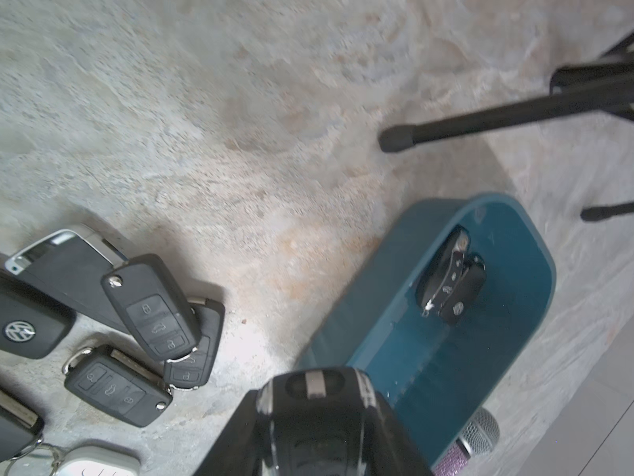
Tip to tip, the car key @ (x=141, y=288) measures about 6.6 centimeters.
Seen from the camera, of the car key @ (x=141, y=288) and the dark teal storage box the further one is the dark teal storage box.
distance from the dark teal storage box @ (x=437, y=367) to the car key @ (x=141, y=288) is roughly 27.9 centimeters
